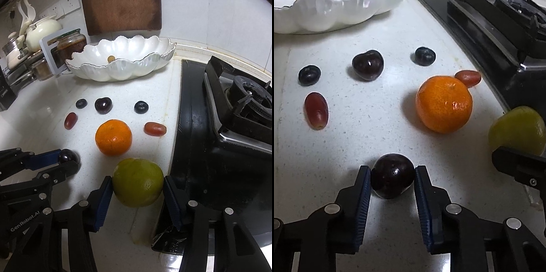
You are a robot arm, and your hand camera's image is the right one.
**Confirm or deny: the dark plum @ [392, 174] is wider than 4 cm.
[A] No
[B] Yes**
A

